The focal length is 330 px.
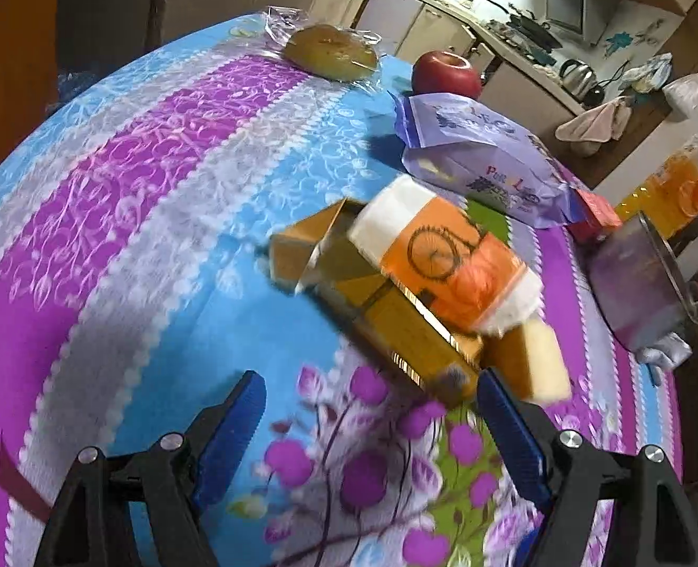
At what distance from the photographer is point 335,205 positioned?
0.440 feet

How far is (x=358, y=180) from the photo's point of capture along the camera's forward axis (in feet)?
0.661

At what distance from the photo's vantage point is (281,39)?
269 millimetres

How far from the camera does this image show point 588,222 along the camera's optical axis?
0.273 meters

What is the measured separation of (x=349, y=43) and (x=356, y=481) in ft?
1.136

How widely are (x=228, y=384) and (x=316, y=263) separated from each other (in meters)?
0.060

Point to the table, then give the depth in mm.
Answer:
(158, 240), 134 mm

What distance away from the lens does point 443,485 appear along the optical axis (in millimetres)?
121

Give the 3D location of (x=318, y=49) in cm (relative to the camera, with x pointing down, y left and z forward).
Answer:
(-22.4, 3.3, 25.0)

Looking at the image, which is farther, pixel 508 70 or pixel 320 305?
pixel 508 70

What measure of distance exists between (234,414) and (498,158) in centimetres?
22.6

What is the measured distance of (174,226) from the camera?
0.140 m

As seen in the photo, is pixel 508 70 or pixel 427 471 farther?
pixel 508 70

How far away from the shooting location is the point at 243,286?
0.138 metres

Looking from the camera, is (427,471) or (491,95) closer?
(427,471)

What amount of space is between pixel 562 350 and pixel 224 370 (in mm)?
220

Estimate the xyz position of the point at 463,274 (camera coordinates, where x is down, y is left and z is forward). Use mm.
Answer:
(-4, -48, 132)

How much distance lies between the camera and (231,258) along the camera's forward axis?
0.143m
